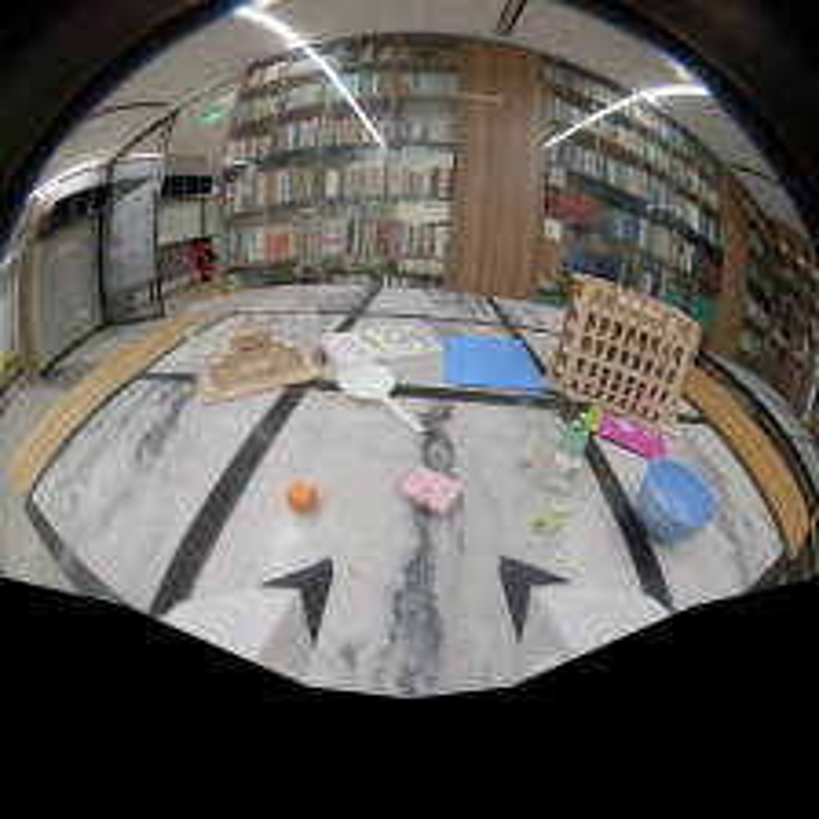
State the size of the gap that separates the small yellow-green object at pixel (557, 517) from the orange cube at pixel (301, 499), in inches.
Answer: 10.8 inches
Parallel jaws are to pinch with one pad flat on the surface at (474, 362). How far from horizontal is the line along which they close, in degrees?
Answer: 87°
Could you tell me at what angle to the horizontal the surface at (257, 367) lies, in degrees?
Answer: 85°
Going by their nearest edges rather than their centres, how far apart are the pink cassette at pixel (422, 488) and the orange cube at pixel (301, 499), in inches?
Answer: 4.2 inches
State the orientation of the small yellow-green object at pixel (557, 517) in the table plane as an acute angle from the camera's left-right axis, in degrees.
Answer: 12°
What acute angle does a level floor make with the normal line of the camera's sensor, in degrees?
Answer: 32°
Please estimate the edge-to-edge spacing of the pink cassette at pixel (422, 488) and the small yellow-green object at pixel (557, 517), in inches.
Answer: 4.0 inches
